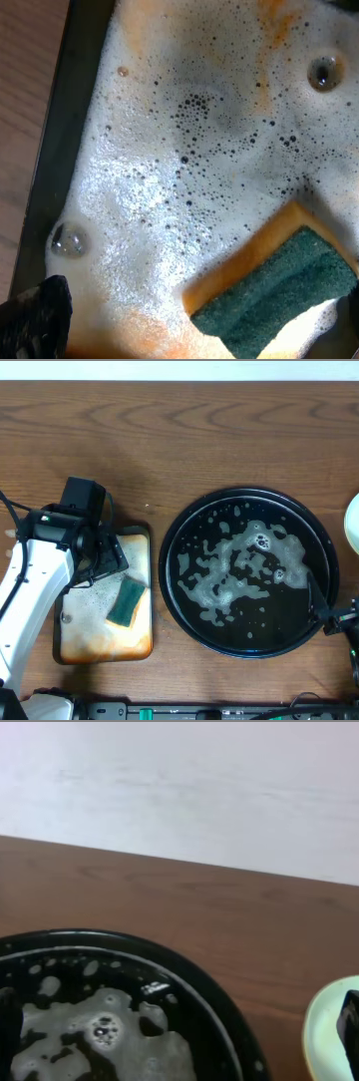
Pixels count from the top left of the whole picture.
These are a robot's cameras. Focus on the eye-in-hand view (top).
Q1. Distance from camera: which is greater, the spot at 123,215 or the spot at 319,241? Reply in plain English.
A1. Looking at the spot at 123,215 and the spot at 319,241, the one further back is the spot at 123,215.

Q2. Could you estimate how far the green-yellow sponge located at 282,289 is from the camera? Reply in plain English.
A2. The range from the camera to the green-yellow sponge located at 282,289 is 17.1 centimeters.

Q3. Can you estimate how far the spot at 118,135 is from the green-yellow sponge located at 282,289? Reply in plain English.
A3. The segment joining the green-yellow sponge located at 282,289 and the spot at 118,135 has a length of 12.2 centimeters.

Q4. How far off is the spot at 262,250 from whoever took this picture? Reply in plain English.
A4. The z-distance from the camera to the spot at 262,250 is 17.7 centimeters.

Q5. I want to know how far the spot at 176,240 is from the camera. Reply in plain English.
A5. The spot at 176,240 lies at roughly 19.6 centimeters from the camera.

